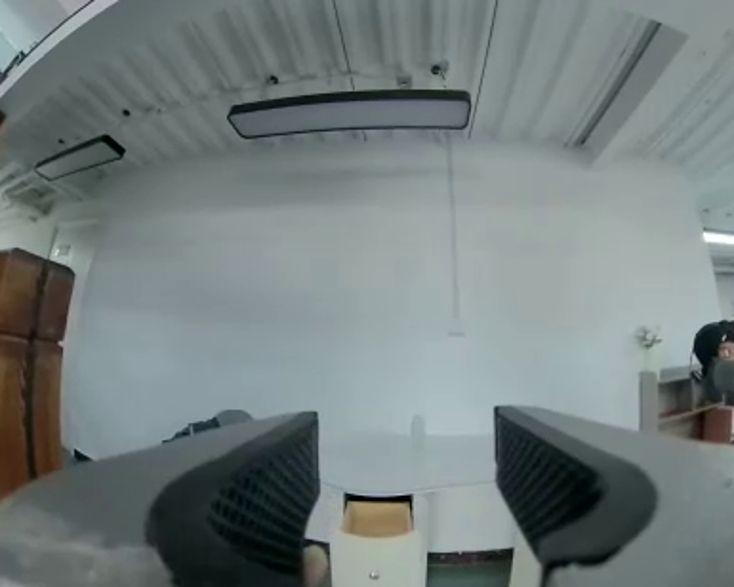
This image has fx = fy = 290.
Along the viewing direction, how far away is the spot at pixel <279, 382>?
Estimated at 1.53 meters.

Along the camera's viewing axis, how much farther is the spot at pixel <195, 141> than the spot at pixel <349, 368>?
Roughly 0.32 meters.

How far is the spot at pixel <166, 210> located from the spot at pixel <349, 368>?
1.76 meters

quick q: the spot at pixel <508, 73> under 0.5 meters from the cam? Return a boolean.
False

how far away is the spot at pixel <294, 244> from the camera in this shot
Roughly 1.65 meters from the viewpoint.

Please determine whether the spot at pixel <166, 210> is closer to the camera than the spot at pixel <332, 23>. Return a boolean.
False

